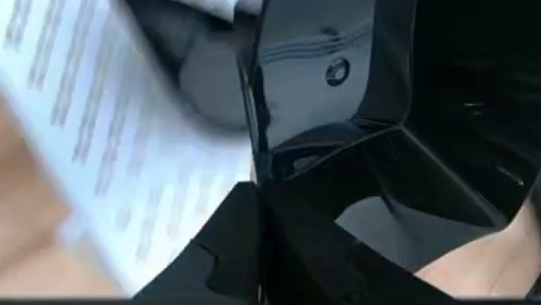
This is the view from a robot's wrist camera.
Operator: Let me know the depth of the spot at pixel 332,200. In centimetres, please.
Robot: about 12.9 centimetres
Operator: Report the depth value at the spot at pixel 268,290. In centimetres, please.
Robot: about 9.4 centimetres
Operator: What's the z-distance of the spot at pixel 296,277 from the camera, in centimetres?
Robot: about 7.6 centimetres
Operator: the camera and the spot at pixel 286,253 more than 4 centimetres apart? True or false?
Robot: true
